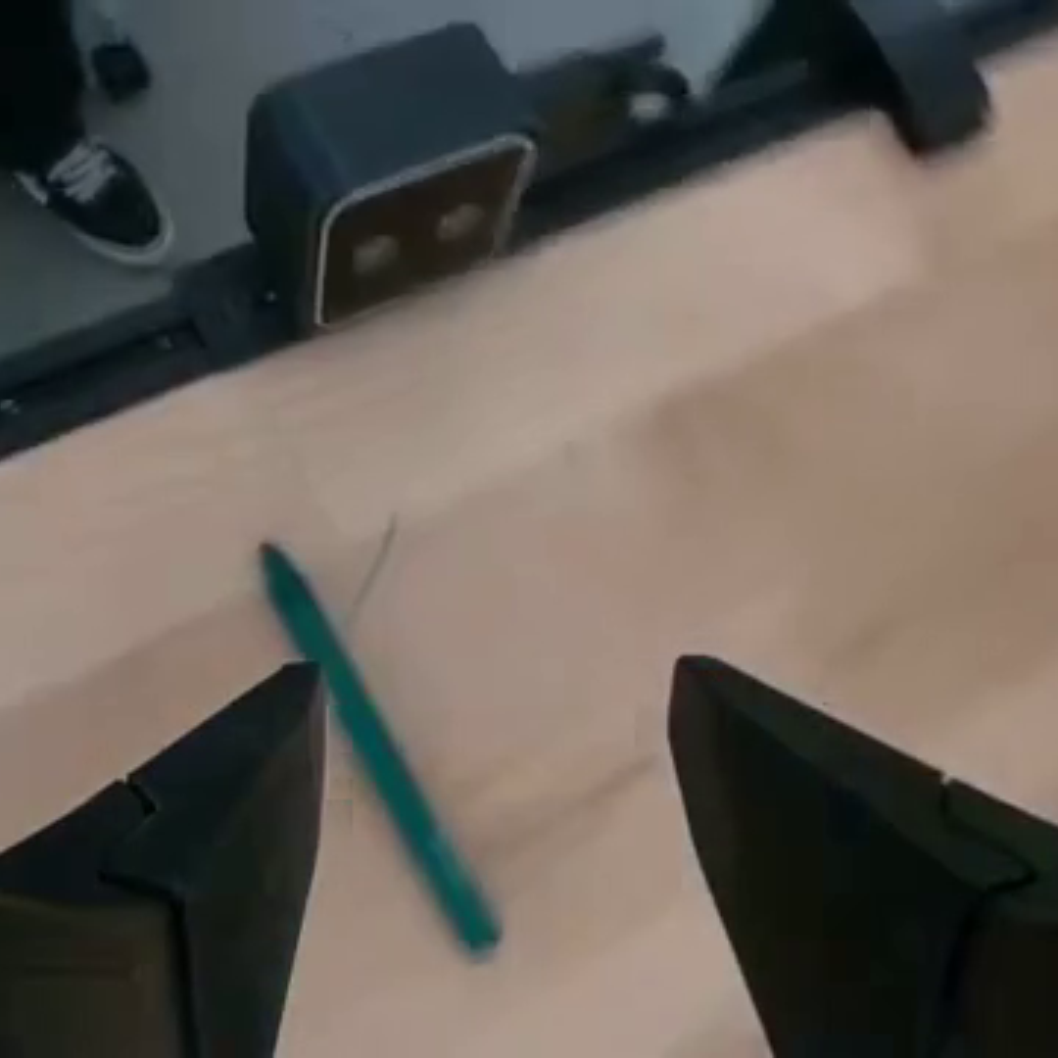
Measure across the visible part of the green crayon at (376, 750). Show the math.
Physical span: about 8.8 cm
Edge pixels: (263, 544), (488, 954)
Span in pixels = sqrt((488 - 263)^2 + (954 - 544)^2) = 468 px
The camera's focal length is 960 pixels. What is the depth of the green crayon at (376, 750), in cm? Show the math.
Depth = focal length * physical span / span in pixels = 960 * 8.8 / 468 = 18.1 cm
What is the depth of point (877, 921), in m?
0.068
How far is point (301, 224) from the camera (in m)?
0.160
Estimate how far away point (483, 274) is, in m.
0.209
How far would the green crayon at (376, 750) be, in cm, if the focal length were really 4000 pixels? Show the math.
Depth = focal length * physical span / span in pixels = 4000 * 8.8 / 468 = 75.2 cm
